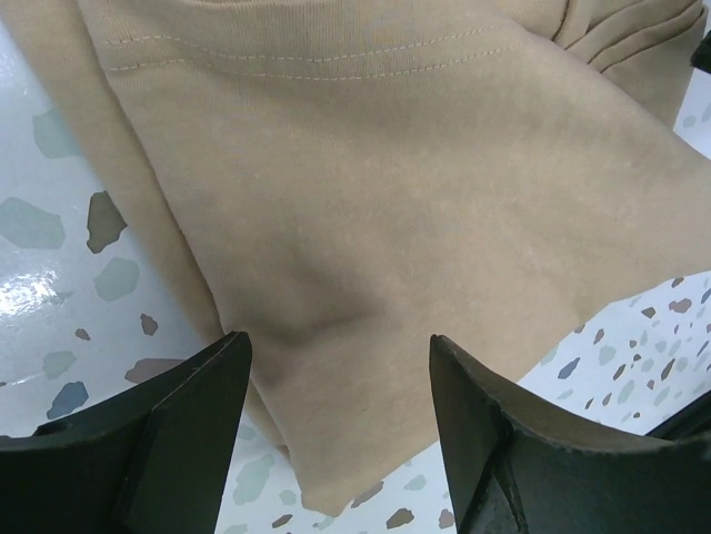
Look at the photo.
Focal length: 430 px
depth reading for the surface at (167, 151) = 12.7 cm
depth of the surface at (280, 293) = 15.3 cm
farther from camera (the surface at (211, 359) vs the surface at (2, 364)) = the surface at (2, 364)
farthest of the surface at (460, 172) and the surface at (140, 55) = the surface at (460, 172)
